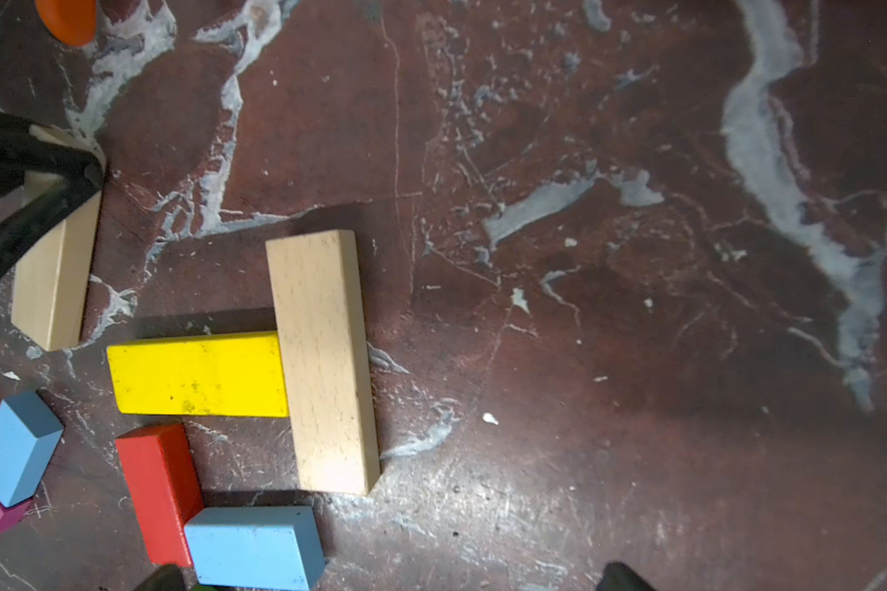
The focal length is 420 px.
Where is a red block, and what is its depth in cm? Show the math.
Position in the image: (153, 449)
Endpoints: (147, 426), (186, 566)
Size in the image = sqrt((186 - 147)^2 + (566 - 426)^2) = 145 px
Actual size ≈ 6.3 cm
Depth = focal length * actual size / size in the image = 420 * 6.3 / 145 = 18.2 cm
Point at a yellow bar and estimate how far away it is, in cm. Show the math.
Position in the image: (185, 374)
Endpoints: (194, 337), (200, 415)
Size in the image = sqrt((200 - 194)^2 + (415 - 337)^2) = 78 px
Actual size ≈ 3.1 cm
Depth = focal length * actual size / size in the image = 420 * 3.1 / 78 = 16.7 cm
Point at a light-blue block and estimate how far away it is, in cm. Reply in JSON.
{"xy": [256, 547], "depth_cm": 17.8}
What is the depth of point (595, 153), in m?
0.12
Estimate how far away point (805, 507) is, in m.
0.12
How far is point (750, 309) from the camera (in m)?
0.12
